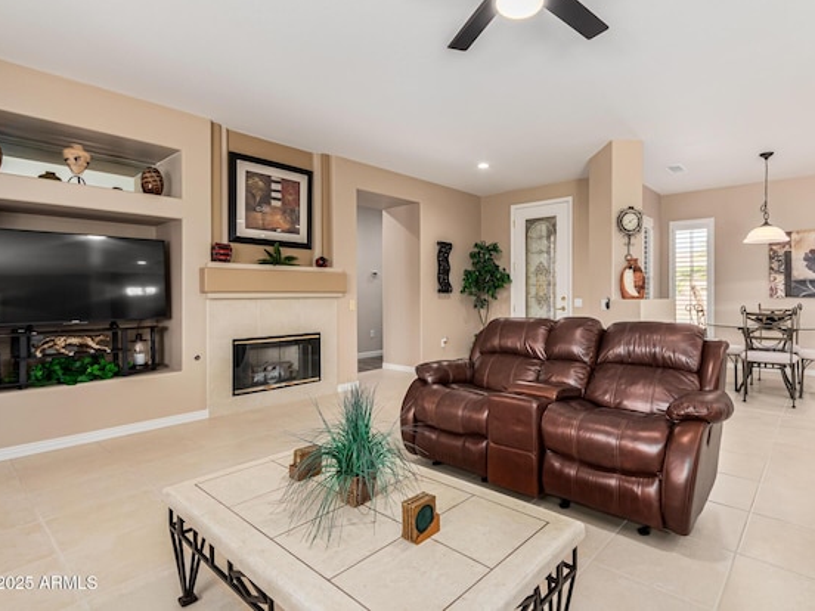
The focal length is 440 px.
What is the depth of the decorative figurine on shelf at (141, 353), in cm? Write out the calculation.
Opposite edges: (140, 333), (140, 368)
Real size ≈ 32.6 cm
Size in the image = 368 − 333 = 35 px
Distance from the camera = focal length × real size / size in the image = 440 × 32.6 / 35 = 409.8 cm
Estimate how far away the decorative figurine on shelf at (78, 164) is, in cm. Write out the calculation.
Opposite edges: (77, 144), (77, 184)
Real size ≈ 34.1 cm
Size in the image = 184 − 144 = 40 px
Distance from the camera = focal length × real size / size in the image = 440 × 34.1 / 40 = 375.1 cm
